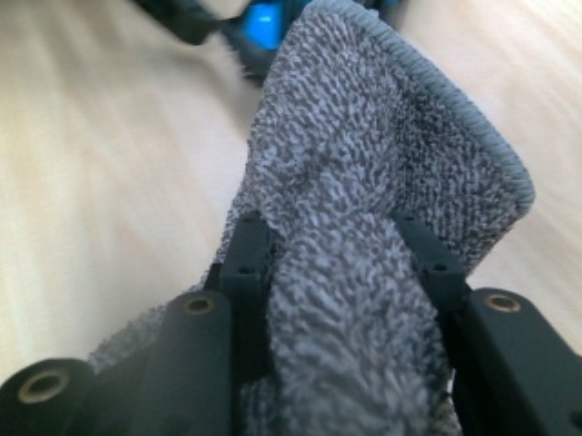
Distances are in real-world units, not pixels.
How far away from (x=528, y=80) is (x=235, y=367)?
0.185 m

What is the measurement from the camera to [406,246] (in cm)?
8.2

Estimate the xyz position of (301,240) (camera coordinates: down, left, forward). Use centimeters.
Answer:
(0.5, -0.2, 8.1)

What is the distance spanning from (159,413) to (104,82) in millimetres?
185

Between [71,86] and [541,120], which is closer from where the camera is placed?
[541,120]

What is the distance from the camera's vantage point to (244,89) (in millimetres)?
185

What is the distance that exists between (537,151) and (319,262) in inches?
5.37

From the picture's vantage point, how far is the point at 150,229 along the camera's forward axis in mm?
161

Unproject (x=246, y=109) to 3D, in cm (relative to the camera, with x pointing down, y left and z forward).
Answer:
(-4.9, 2.0, 18.0)

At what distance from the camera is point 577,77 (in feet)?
0.581

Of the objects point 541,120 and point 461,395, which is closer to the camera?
point 461,395

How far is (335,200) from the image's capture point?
0.088 m

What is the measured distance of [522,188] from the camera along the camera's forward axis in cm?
9.6

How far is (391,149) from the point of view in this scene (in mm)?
99

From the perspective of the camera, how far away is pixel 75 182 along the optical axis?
171 mm

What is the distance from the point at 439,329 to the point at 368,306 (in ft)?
0.050

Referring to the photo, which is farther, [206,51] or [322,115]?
[206,51]
